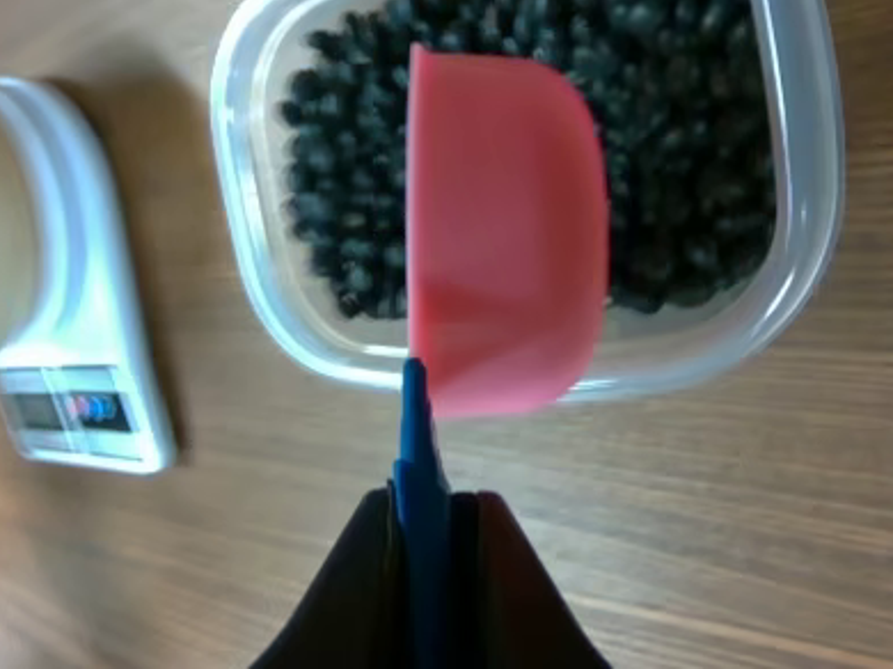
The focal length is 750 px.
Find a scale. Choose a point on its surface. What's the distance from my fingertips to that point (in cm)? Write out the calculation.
Where the fingertips would meet: pixel (437, 528), depth ≈ 9.5 cm
Scale: pixel (72, 379), depth ≈ 40.6 cm
Forward = object depth - fingertip depth = 40.6 - 9.5 = 31.1 cm
Right of the fingertips ≈ -20.1 cm
Down from the fingertips ≈ 3.3 cm
Straight-line distance = sqrt(forward^2 + right^2 + down^2) = sqrt(31.1^2 + (-20.1)^2 + 3.3^2) = 37.2 cm
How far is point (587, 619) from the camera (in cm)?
26.3
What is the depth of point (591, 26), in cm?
17.8
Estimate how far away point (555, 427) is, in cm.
25.8
